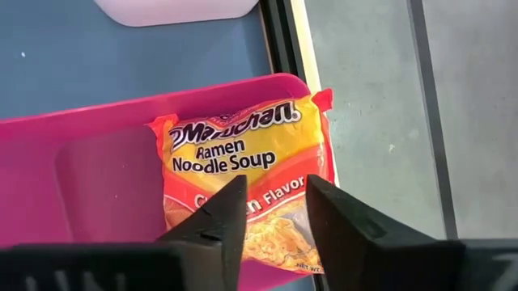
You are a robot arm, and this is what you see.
Q: left or right of the jaws: the pink bin near (82, 175)
Answer in JSON.
A: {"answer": "left"}
Q: fingers -> the orange Maruchan packet near (265, 142): lateral, vertical, depth? (Unit: millimetres) No need to be exact. Answer in JSON. Positive means right and down and forward.
A: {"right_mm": -7, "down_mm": -10, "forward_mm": 34}
Q: What distance along the pointing axis separates the jaws from the pink bin near (82, 175)? (Unit: millimetres) No need to be exact. Answer in JSON.
A: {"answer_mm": 72}
